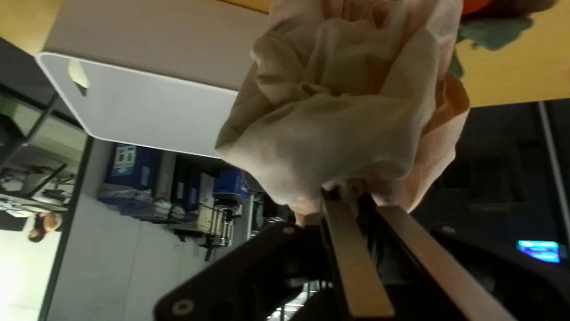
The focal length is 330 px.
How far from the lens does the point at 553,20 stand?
52.0 cm

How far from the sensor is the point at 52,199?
3150mm

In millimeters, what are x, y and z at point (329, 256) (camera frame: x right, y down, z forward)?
(13, 29, 101)

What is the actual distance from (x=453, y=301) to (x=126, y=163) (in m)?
2.902

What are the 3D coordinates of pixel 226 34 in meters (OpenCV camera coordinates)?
(-0.088, -0.186, 0.476)

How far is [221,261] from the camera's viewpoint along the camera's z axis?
10.0cm

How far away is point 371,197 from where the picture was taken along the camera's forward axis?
150 millimetres

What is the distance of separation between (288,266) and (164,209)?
3009 mm

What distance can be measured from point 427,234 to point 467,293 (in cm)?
3.2

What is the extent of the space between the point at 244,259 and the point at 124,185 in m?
2.765

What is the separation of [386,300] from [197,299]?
47 millimetres

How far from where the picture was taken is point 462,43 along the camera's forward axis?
0.568 meters

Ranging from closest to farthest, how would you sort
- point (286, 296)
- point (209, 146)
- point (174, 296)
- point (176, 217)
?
point (174, 296) → point (286, 296) → point (209, 146) → point (176, 217)

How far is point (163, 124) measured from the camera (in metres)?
0.659

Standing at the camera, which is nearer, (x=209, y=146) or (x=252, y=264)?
(x=252, y=264)

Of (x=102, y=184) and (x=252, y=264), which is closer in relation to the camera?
(x=252, y=264)

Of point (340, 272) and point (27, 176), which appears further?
point (27, 176)

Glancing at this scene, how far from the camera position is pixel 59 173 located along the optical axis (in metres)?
3.238

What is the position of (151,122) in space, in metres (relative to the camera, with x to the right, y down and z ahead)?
(-0.270, -0.078, 0.651)

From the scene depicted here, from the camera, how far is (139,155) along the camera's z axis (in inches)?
105.90

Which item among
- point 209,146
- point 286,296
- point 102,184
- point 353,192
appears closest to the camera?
point 286,296

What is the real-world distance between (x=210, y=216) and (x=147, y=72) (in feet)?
10.597

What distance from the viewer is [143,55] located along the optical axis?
1.379 feet
